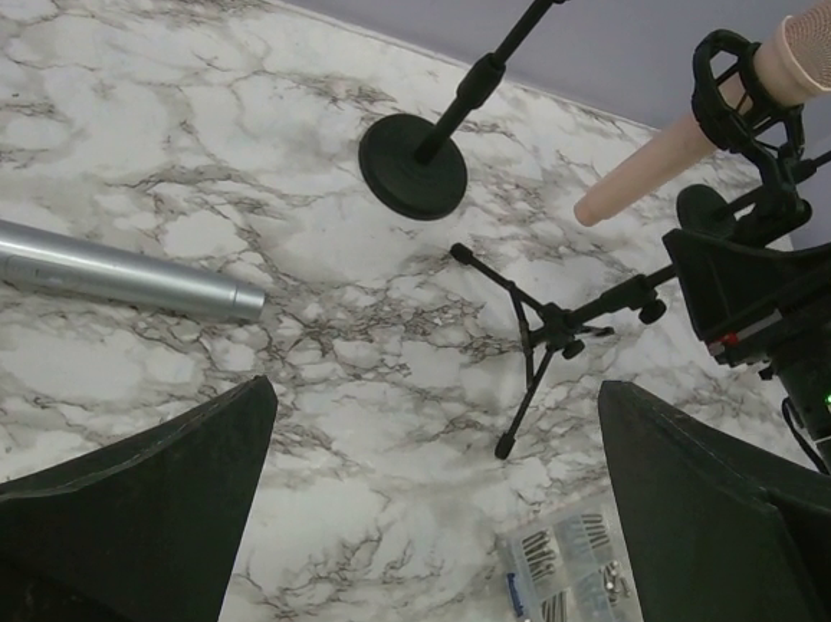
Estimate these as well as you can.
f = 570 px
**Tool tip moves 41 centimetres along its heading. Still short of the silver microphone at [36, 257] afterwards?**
nope

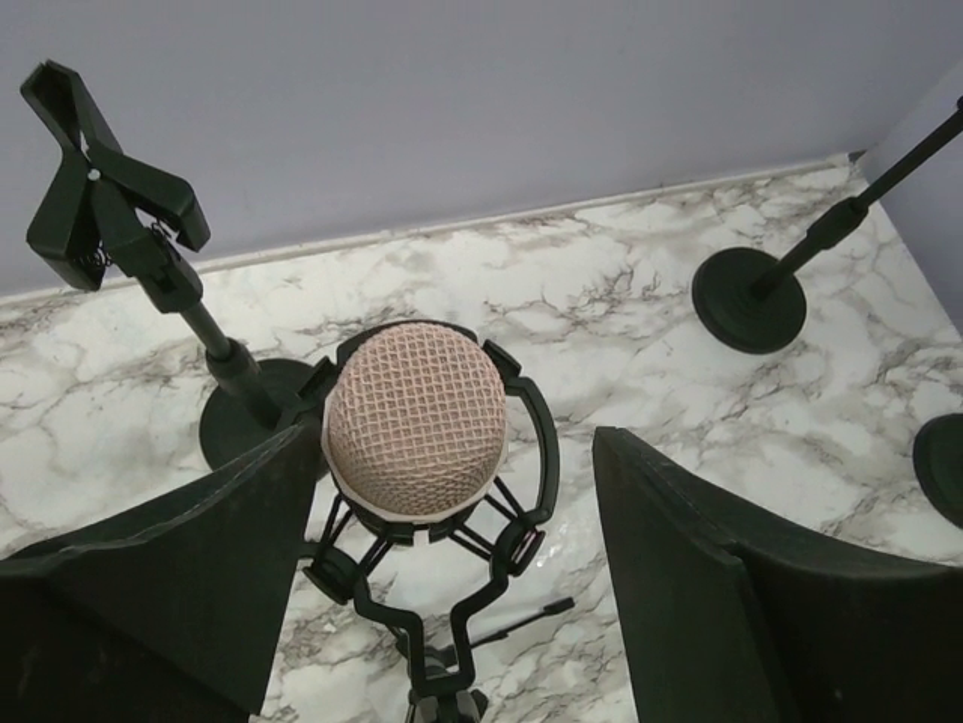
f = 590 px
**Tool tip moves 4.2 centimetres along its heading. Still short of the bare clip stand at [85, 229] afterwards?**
yep

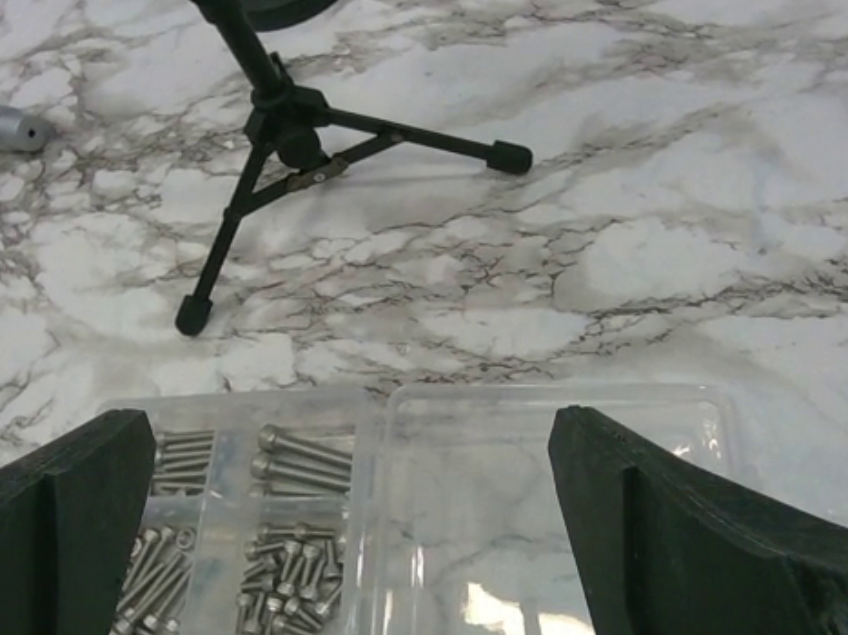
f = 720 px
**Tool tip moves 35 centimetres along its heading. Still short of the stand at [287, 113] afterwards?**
nope

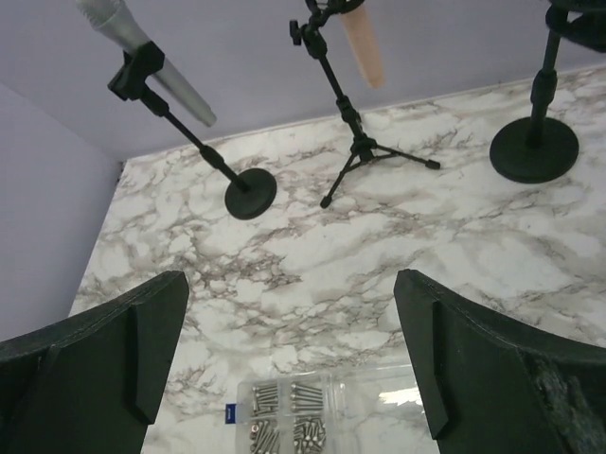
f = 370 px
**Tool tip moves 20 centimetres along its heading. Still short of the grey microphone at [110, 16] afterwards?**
yep

